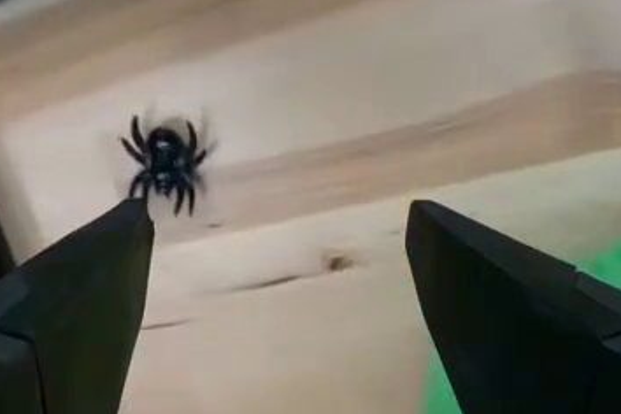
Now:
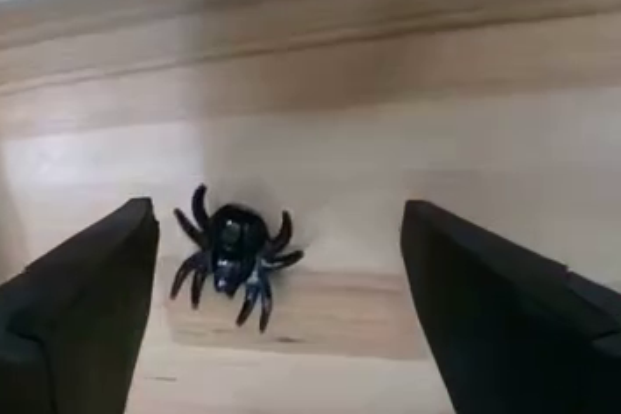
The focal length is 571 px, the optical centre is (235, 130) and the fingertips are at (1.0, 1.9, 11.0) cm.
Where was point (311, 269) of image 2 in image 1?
[220, 165]
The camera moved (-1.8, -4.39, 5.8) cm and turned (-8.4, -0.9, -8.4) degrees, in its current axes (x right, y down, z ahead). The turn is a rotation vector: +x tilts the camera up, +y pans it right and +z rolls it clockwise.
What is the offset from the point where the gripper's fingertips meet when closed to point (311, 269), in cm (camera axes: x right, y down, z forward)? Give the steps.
Same point in image 1: (220, 165)
Lens distortion: small
Without the rotation = (220, 165) rotated by (8.4, 0.9, 8.4) degrees = (230, 80)
Parallax in y = 80 - 269 = -189 px
Pixels from centre = 80 - 130 = -50 px
Depth = (focal length * move down - pixels from centre * move ahead) / parallax = (571 * (-4.39) - (-50) * 5.8) / (-189) = (-2506.69 - (-290)) / (-189) = -2216.69 / (-189) = 11.7 cm
Right of the camera = (x - centre x) * depth / focal length = (311 - 235) * 11.7 / 571 = 1.6 cm
Down from the camera = (y - centre y) * depth / focal length = (269 - 130) * 11.7 / 571 = 2.8 cm
Offset = (right, down, depth) - fingertips = (1.6, 2.8, 11.7) - (1.0, 1.9, 11.0) = (0.6, 0.9, 0.7) cm
Would closing now pinch that exact spot? maybe
